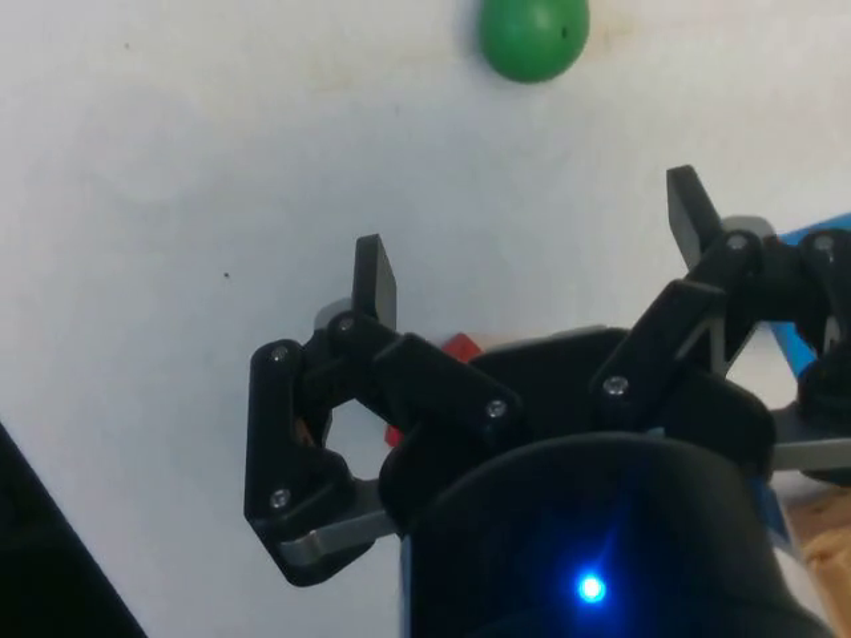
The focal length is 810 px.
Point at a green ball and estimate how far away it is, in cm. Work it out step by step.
Location: (532, 35)
Opposite edges: (478, 41), (587, 41)
Size in pixels = 587 - 478 = 109 px
Actual size ≈ 4.0 cm
Distance from the camera = focal length * actual size / size in pixels = 810 * 4.0 / 109 = 29.7 cm
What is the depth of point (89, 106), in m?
0.364
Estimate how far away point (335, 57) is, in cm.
34.3
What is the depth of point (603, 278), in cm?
39.2
